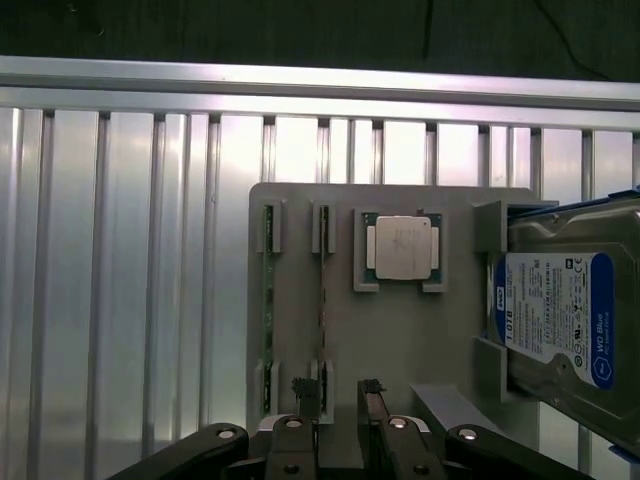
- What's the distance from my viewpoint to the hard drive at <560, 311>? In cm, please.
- 20 cm
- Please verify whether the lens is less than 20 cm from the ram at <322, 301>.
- No
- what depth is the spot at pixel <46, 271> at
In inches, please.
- 11 in
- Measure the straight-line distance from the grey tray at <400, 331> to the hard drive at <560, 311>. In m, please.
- 0.11 m
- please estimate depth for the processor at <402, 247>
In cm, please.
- 27 cm
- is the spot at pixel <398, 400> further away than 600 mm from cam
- No
